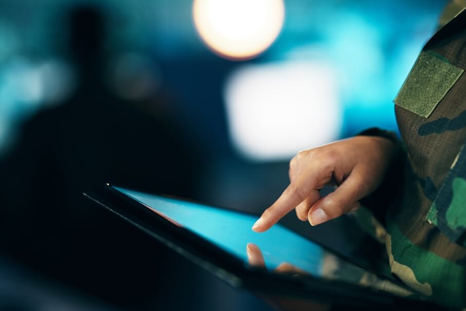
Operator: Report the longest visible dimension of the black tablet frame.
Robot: 22 centimeters
